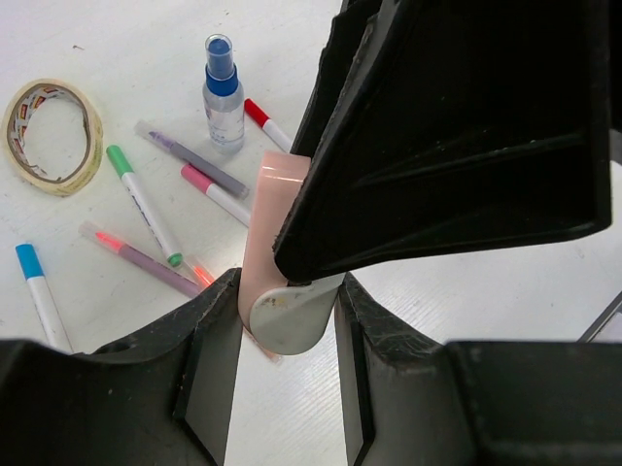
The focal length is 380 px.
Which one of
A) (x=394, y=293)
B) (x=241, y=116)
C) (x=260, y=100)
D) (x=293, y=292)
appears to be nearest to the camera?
(x=293, y=292)

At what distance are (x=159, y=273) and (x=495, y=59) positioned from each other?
30.5cm

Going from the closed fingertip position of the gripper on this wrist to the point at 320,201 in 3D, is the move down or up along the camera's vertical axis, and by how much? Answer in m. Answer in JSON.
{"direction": "up", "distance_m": 0.025}

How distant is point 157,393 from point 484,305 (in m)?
0.366

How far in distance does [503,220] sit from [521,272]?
1.121 ft

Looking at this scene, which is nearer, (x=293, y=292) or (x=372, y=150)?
(x=372, y=150)

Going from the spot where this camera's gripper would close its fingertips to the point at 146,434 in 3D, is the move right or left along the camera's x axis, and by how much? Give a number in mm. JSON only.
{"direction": "left", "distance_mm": 21}

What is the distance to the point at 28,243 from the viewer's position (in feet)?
1.054

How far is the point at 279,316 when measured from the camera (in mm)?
127

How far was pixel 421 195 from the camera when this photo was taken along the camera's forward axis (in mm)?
92

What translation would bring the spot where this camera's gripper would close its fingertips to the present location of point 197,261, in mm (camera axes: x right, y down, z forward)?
(-88, 5, 188)

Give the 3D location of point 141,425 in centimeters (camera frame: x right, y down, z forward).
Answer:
(-2.6, 3.1, 6.1)

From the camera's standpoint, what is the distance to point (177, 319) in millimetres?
94

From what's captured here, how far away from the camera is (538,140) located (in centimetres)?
7.5

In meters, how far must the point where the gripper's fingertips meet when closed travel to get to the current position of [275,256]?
0.043

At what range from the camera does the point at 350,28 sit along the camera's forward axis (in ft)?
0.374

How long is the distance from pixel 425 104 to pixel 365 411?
66 mm

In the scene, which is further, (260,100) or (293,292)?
(260,100)

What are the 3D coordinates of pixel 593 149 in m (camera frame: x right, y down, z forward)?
(0.054, -0.016, 0.070)

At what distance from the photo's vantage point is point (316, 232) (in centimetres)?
10.1

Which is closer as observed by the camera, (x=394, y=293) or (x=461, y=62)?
(x=461, y=62)

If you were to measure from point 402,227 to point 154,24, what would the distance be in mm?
398

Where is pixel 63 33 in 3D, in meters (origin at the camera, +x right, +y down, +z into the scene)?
(-0.234, -0.198, 0.367)

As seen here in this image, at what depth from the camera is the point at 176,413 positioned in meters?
0.074

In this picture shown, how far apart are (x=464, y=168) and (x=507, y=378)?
6.1 cm

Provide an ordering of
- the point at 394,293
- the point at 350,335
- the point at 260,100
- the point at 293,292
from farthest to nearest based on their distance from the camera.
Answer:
the point at 260,100 → the point at 394,293 → the point at 293,292 → the point at 350,335

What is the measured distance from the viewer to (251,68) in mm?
388
